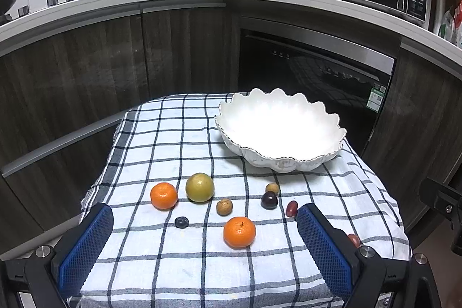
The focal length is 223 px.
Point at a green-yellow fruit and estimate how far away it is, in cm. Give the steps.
Position in the image: (199, 187)
Edges: (199, 172), (199, 203)
Size in pixels = 203 − 172 = 31 px
Real size ≈ 5.0 cm
Distance = focal length × real size / size in pixels = 223 × 5.0 / 31 = 36.0 cm
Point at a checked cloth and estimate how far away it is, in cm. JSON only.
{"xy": [171, 272], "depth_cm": 26.1}
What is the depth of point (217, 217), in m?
0.339
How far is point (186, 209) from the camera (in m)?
0.352
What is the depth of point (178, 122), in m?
0.562
